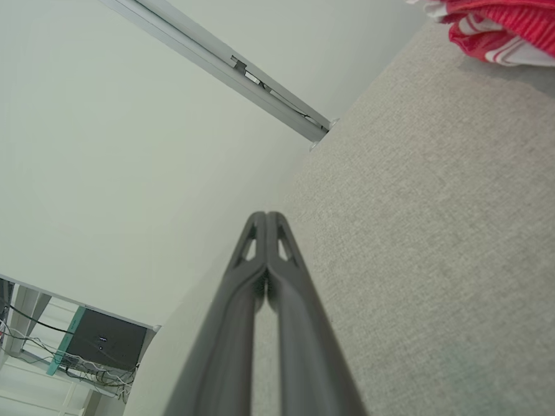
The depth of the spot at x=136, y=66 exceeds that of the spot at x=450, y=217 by 0.436 meters.
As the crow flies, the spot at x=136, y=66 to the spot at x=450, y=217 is 0.666 meters.
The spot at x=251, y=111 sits 0.691 meters from the camera.
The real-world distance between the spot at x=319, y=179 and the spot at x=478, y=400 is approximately 0.255 meters.
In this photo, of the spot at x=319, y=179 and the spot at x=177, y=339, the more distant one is the spot at x=177, y=339.
